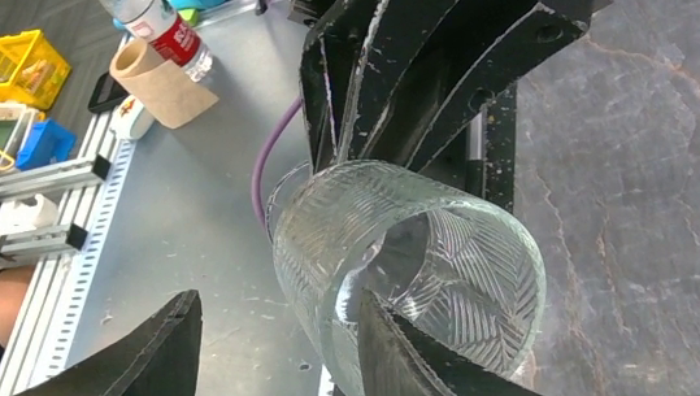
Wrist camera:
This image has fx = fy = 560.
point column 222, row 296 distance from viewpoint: 22.1 inches
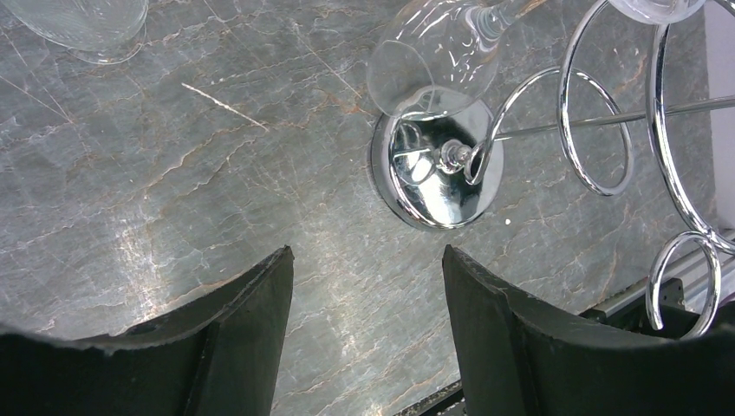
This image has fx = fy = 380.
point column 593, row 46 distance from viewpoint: 18.5 inches
